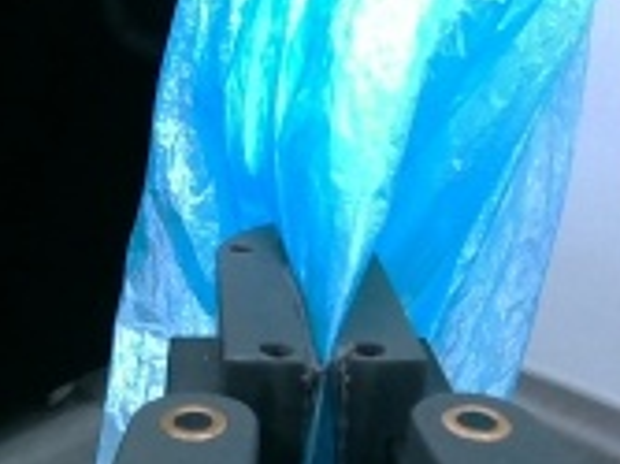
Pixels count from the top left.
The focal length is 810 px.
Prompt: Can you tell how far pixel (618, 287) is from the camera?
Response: Approx. 1.55 meters.

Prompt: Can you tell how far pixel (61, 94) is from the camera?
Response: Approx. 1.42 meters.

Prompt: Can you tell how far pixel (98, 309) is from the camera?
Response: Approx. 1.67 meters.

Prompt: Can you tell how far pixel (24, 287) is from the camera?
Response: Approx. 1.51 meters.

